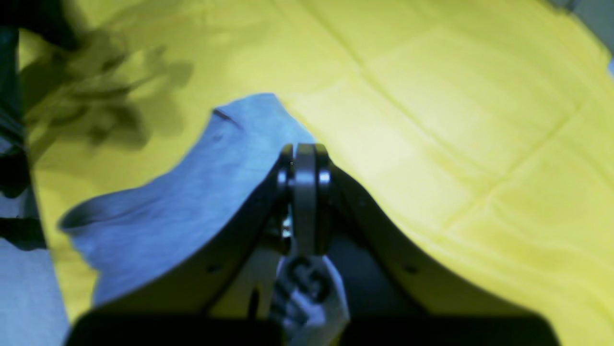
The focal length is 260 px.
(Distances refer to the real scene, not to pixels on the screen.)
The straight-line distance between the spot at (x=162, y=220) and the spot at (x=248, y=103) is 163 mm.
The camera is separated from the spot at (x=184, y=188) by 280 mm.
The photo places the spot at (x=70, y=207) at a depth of 267 mm.
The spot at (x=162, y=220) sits 266 mm from the camera.
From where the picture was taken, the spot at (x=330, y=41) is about 376 mm away.
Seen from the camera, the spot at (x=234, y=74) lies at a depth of 343 mm.
